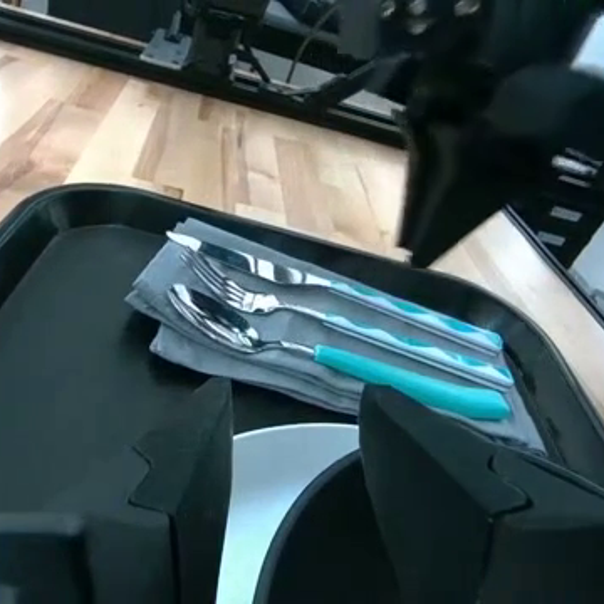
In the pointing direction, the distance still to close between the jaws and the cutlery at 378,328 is 22.7 cm.
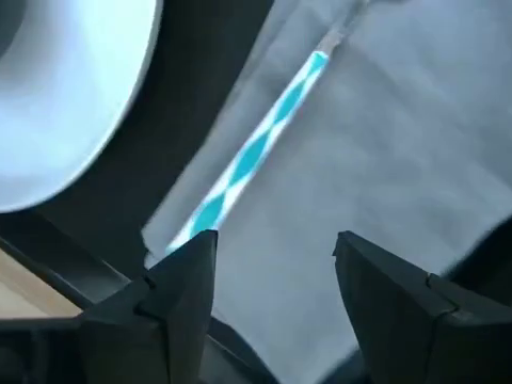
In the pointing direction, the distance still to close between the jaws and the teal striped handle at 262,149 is 6.0 cm.
